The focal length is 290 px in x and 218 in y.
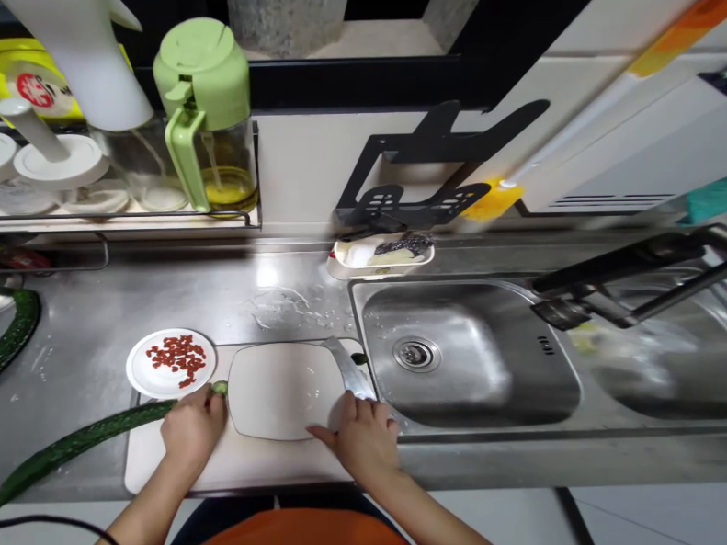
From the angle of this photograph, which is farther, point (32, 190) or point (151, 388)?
point (151, 388)

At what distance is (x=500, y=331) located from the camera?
2.646 feet

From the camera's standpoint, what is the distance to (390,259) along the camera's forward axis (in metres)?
0.586

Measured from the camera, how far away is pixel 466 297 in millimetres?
793

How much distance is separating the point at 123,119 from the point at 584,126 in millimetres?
465

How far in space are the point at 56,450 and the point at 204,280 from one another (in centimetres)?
41.1

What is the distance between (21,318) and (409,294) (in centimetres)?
80.5

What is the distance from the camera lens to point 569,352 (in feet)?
2.326

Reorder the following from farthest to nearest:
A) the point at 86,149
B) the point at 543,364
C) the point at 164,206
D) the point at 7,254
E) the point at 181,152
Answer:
the point at 543,364 > the point at 7,254 > the point at 164,206 > the point at 86,149 > the point at 181,152

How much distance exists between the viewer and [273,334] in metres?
0.502

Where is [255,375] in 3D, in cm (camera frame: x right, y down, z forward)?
(-16.3, 21.8, 42.7)

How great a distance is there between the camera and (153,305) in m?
0.461

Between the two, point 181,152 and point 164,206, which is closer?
point 181,152

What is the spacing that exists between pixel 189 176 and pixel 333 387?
44.1 centimetres

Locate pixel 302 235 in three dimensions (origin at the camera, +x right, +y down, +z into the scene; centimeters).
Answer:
(-11.8, -9.7, 57.3)

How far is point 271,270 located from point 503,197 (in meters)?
0.391

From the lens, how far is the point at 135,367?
15.00 inches

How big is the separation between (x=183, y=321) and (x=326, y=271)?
1.024 ft

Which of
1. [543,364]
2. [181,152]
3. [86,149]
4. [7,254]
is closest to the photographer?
[181,152]

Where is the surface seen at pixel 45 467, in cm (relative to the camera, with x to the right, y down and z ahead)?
(-42.9, 36.8, 27.1)

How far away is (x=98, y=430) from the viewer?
307 millimetres

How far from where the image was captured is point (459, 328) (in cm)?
84.2

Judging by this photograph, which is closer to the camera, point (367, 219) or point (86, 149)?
point (86, 149)
